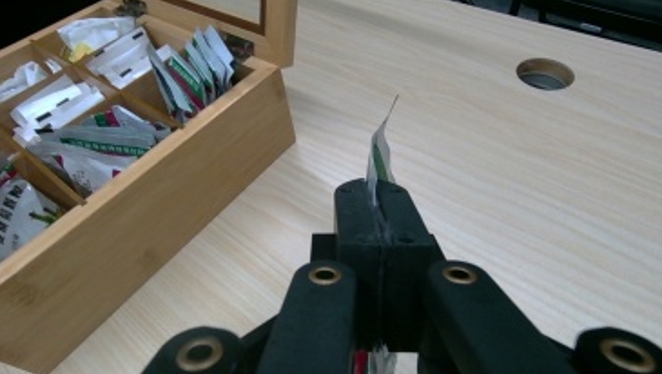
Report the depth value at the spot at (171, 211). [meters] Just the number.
0.254

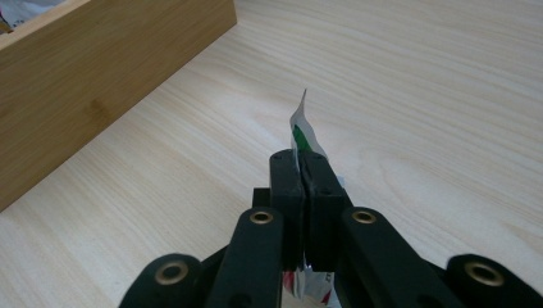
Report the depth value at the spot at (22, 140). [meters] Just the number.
0.160

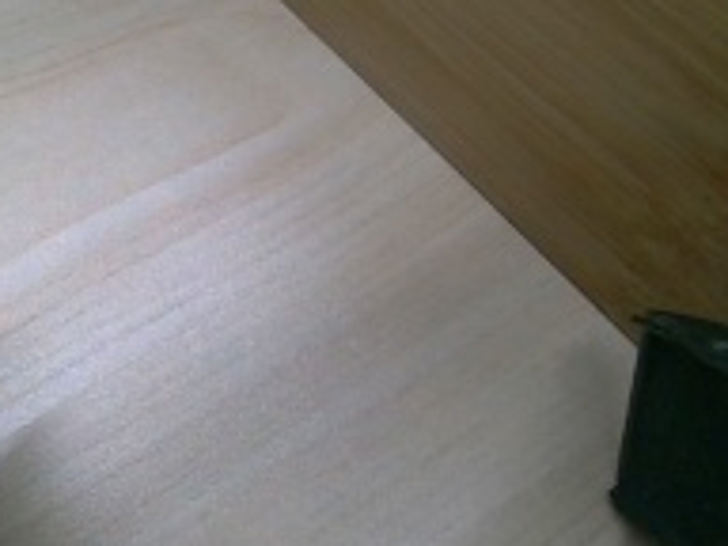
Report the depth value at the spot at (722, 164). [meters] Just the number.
0.131

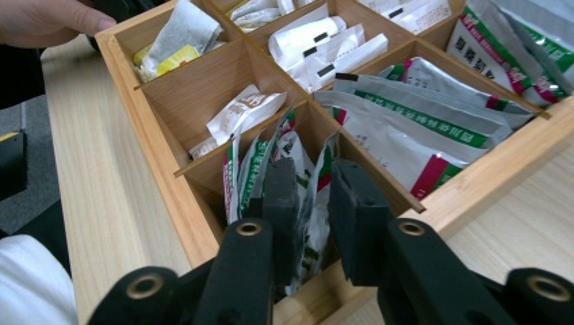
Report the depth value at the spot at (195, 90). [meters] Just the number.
0.186

